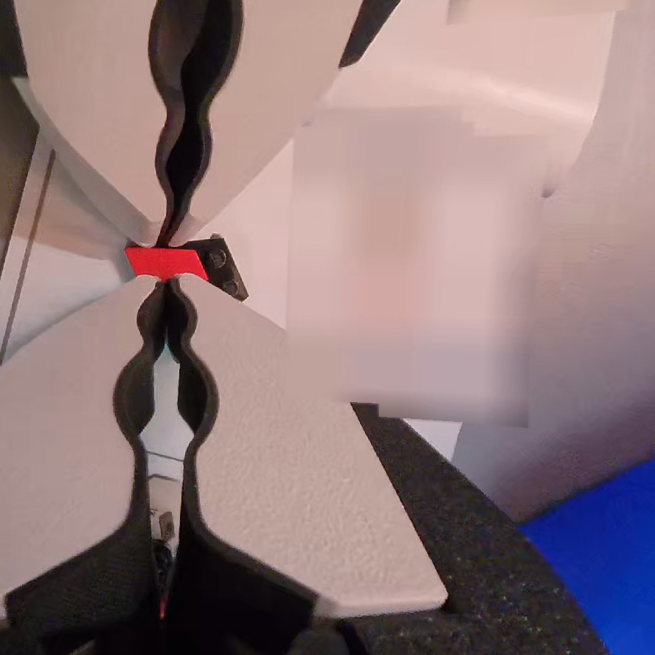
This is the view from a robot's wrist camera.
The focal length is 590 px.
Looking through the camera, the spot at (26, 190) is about 13.6 centimeters away.
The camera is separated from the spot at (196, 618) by 14.9 centimeters.
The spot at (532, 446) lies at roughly 18.0 centimeters from the camera.
